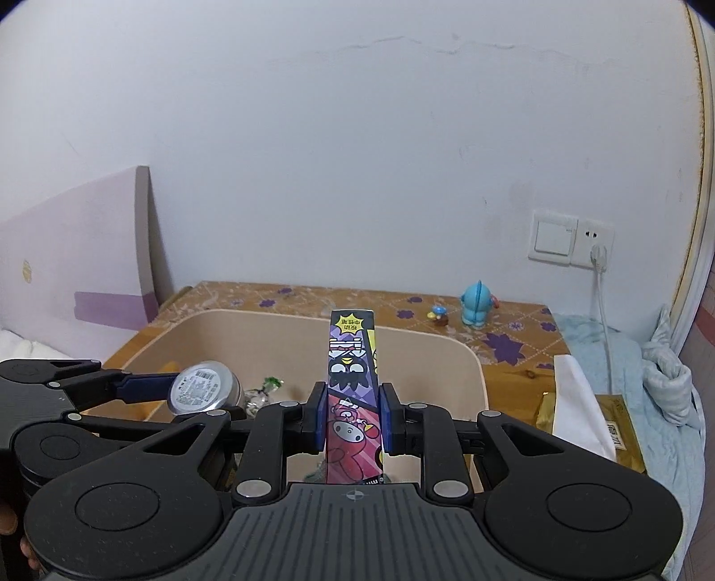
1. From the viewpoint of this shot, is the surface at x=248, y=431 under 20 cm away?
yes
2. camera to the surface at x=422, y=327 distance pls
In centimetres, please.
51.5 cm or so.
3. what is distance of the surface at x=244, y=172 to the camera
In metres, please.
I'd estimate 0.572 m.
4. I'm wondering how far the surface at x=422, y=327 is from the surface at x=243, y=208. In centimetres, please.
Looks like 40.9 cm.
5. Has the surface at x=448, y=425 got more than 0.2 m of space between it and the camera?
no
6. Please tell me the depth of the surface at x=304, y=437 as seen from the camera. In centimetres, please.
Estimated at 9.4 cm.
